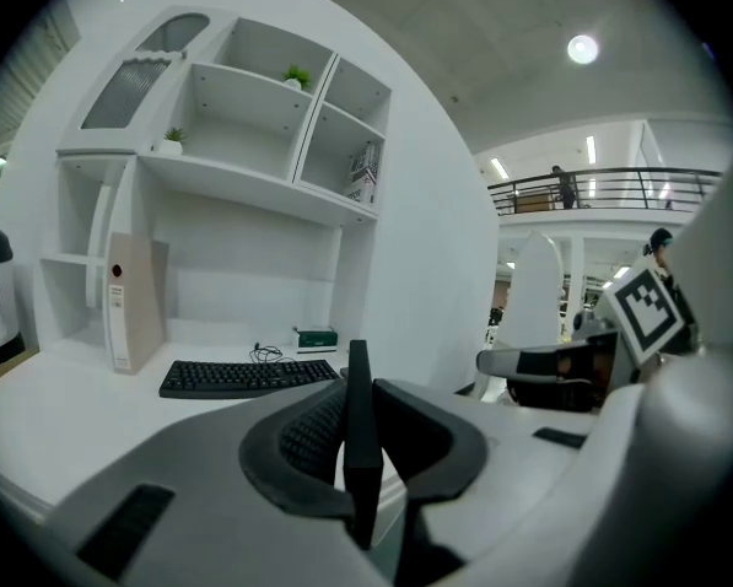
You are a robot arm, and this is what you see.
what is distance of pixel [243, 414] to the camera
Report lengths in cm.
5.6 cm
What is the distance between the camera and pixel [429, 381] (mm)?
1371 mm
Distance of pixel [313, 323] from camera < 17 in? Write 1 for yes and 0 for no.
0
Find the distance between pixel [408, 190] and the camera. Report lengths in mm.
988 mm
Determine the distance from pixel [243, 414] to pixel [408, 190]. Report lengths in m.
1.173 m
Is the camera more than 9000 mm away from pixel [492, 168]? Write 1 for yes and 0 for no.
0
